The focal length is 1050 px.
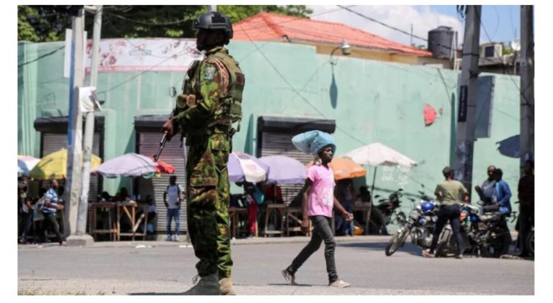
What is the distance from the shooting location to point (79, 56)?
2380cm

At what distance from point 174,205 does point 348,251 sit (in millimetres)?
7272

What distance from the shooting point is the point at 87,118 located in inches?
961

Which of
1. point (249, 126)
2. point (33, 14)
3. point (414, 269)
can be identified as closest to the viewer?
point (414, 269)

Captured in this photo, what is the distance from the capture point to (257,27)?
136ft

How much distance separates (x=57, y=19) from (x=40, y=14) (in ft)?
6.62

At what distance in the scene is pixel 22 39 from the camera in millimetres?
37871

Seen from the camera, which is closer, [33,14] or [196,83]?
[196,83]

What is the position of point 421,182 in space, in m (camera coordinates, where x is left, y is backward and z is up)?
(-4.54, -32.91, -0.98)

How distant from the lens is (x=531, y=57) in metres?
22.3

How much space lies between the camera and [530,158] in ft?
70.7

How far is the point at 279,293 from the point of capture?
939cm

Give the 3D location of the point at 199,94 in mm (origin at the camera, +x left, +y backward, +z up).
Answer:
(593, -8125, 438)

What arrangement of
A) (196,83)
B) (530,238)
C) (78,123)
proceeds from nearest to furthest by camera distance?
(196,83) < (530,238) < (78,123)

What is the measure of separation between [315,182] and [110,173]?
15.0m

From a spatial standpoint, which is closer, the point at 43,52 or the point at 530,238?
the point at 530,238

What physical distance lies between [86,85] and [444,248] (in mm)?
14430

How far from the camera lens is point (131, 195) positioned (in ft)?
94.6

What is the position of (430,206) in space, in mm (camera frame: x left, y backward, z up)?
(-2921, -19970, -1050)

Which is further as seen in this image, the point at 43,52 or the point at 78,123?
the point at 43,52

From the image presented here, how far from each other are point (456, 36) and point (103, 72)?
21.4 metres

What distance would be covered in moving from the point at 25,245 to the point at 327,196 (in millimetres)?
14126

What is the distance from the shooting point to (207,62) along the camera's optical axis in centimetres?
818
